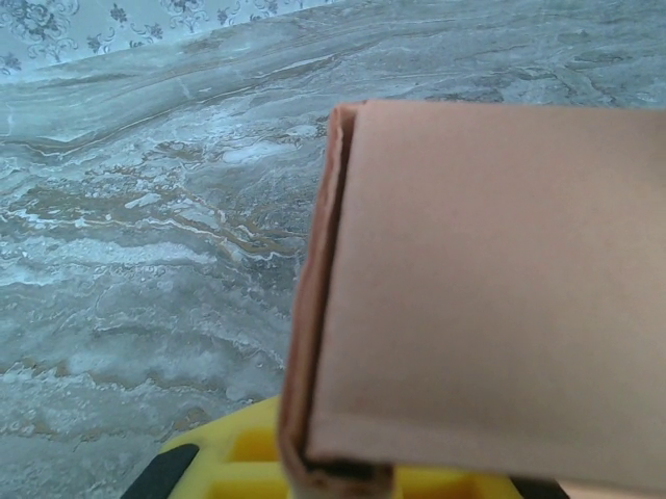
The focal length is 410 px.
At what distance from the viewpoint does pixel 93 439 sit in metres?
0.12

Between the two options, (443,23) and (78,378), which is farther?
(443,23)

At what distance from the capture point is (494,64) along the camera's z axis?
0.29m

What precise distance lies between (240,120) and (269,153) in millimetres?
41

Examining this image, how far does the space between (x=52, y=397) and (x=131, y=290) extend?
44 mm

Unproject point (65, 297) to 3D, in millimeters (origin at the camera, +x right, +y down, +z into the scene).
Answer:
(-105, 18, 156)

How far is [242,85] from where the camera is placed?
10.86 inches

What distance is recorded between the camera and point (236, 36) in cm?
33.9

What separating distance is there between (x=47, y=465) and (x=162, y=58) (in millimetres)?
292

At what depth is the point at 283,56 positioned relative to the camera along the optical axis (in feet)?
1.01

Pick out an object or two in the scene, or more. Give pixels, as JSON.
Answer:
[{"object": "paper box", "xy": [490, 281]}]

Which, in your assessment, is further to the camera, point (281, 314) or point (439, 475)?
point (281, 314)

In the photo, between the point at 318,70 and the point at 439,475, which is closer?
the point at 439,475

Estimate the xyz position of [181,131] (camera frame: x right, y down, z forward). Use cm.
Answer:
(-9.1, -6.9, 23.7)

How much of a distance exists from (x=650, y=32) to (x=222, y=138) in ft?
1.12

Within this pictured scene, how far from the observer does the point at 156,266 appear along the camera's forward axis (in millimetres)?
166

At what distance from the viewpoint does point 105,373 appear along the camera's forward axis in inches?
5.27

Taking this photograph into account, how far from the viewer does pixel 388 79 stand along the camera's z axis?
276 mm
